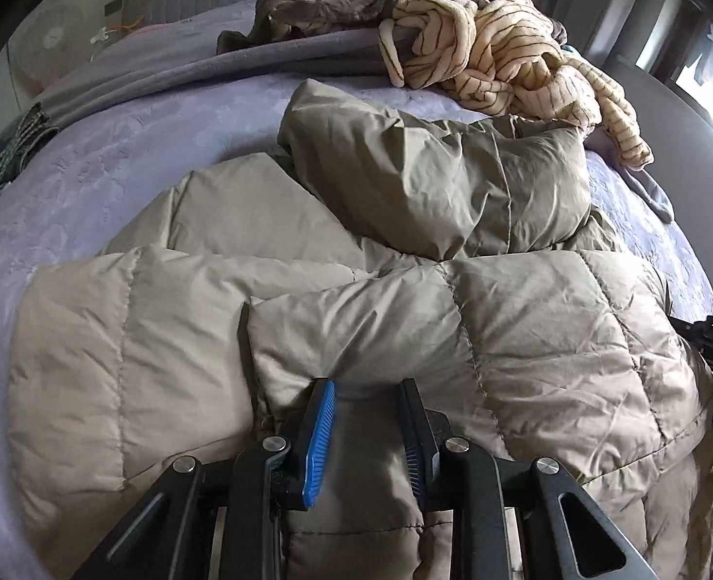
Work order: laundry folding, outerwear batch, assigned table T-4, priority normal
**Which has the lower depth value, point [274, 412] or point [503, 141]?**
point [274, 412]

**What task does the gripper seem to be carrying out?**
It seems to be folding a padded garment laid out on a bed.

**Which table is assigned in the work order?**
T-4

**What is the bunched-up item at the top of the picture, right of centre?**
A striped cream-coloured cloth or garment

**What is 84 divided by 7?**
12

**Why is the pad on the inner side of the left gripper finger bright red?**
It isn't red; the pad on the left gripper finger is blue.

